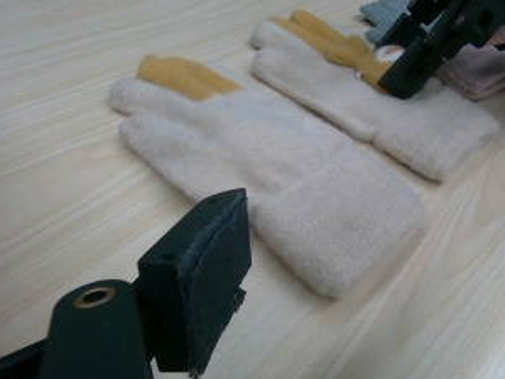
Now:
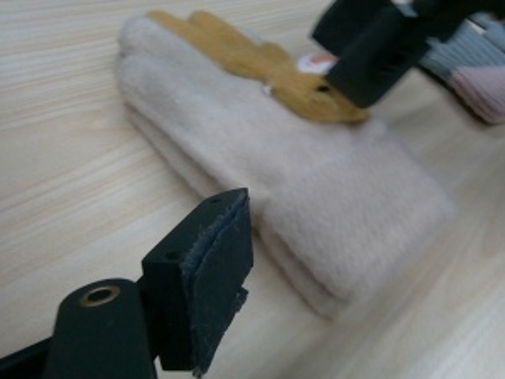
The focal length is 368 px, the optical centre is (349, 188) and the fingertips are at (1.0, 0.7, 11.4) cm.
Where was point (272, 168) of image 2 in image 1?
[266, 176]
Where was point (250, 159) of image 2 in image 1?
[247, 168]
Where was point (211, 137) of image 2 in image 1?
[207, 159]
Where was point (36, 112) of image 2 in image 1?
[42, 152]
